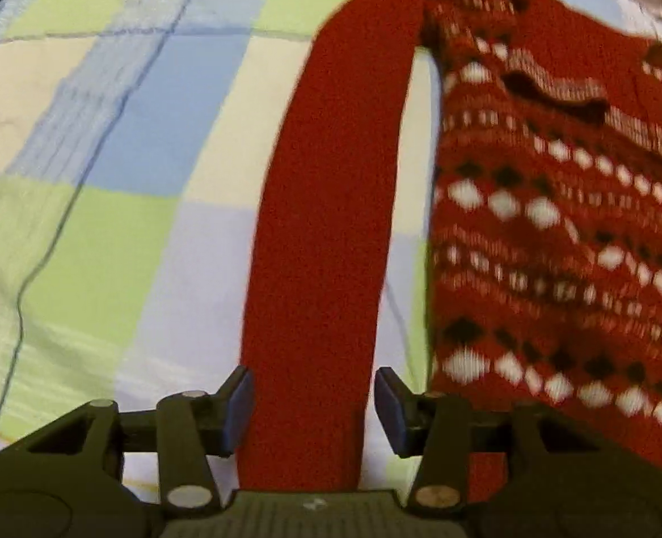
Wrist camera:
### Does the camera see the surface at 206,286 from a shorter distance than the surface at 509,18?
Yes.

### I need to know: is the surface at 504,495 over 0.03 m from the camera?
Yes.

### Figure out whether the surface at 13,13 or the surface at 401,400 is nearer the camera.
The surface at 401,400.

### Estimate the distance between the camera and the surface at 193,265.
0.236 m.

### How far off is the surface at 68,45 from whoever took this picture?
0.305 m.

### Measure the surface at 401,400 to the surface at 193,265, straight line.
0.165 m.

